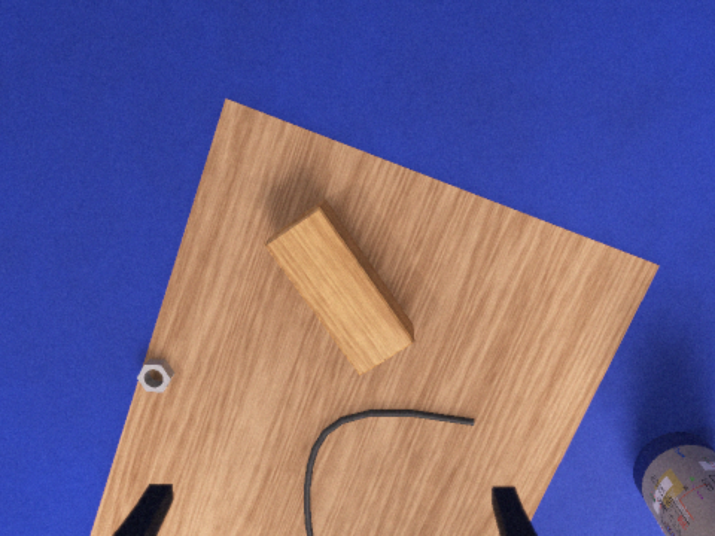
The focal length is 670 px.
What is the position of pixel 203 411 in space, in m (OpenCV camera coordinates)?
(-0.088, 0.082, 0.387)

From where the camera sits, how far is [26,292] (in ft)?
1.233

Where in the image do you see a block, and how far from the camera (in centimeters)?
(341,288), 33.4 centimeters

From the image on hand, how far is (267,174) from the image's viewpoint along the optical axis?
0.351 m

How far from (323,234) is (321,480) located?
15.6cm

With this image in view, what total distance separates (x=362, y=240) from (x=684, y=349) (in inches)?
7.32

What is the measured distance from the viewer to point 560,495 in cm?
38.9

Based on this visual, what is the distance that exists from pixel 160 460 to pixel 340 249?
6.92 inches

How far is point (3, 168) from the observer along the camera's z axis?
0.359m

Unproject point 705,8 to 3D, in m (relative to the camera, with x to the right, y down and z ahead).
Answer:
(0.168, -0.125, 0.319)

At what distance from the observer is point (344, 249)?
1.078 ft

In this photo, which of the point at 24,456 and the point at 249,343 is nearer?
the point at 249,343

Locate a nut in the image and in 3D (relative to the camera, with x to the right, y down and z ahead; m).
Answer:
(152, 383), at (-0.114, 0.065, 0.380)

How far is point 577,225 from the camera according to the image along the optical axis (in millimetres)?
349

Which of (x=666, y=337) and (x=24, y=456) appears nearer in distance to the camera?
(x=666, y=337)

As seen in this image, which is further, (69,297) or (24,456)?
(24,456)

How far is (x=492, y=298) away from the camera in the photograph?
360 mm

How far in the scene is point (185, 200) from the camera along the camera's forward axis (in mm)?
358

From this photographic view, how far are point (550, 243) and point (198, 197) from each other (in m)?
0.187
